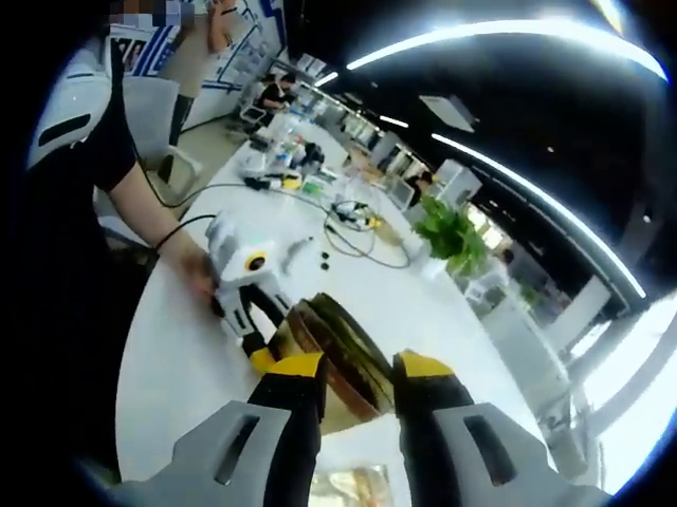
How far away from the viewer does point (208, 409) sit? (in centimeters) 17 centimeters
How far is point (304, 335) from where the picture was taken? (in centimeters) 19 centimeters
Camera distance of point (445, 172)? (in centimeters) 507 centimeters
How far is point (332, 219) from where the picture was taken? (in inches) 32 inches
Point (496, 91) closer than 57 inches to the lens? No
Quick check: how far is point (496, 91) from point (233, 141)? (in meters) 4.19 meters
